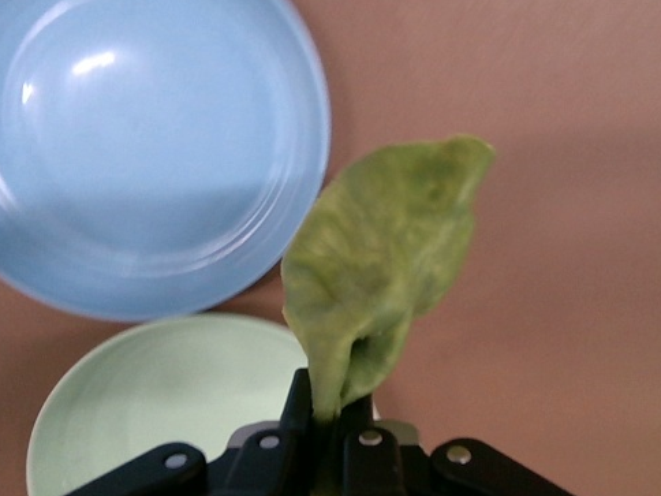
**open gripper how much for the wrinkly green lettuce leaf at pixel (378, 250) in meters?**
Around 0.044 m.

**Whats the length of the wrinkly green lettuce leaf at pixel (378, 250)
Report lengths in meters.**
Around 0.070 m.

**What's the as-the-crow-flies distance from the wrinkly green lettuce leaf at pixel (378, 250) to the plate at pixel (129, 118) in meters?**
Around 0.191 m.

